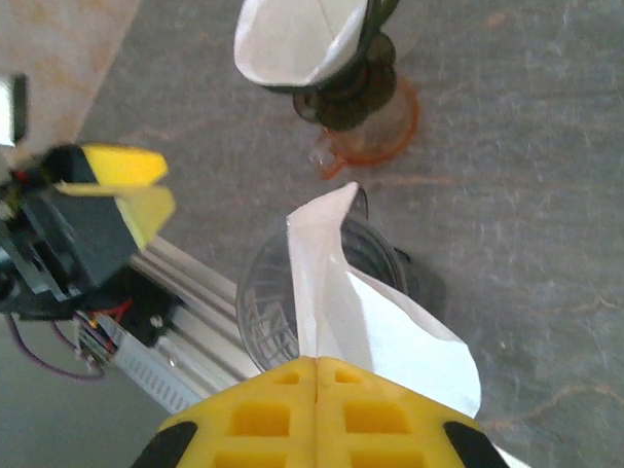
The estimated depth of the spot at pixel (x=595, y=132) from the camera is 33.1 centimeters.
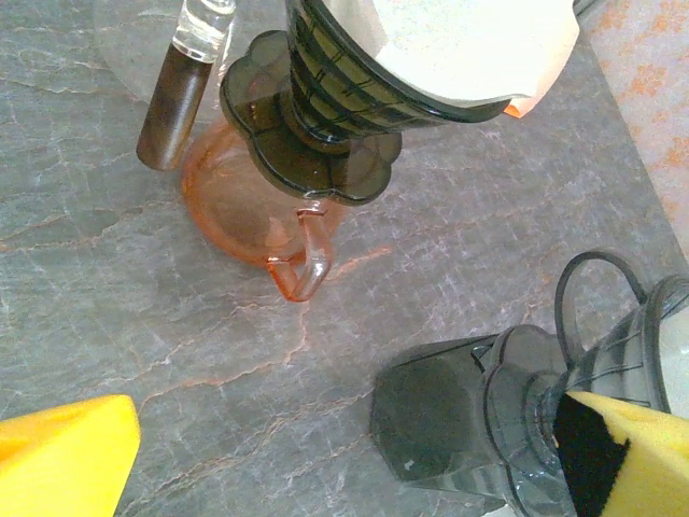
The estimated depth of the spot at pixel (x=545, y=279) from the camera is 41.3 centimeters.
